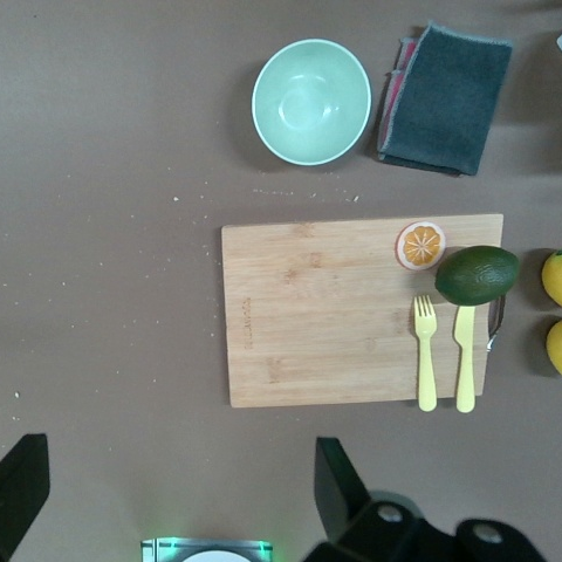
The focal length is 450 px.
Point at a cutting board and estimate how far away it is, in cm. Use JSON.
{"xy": [354, 312], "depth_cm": 55.3}
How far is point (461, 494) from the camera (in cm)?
64.1
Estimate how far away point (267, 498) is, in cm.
64.9
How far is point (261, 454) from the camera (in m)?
0.629
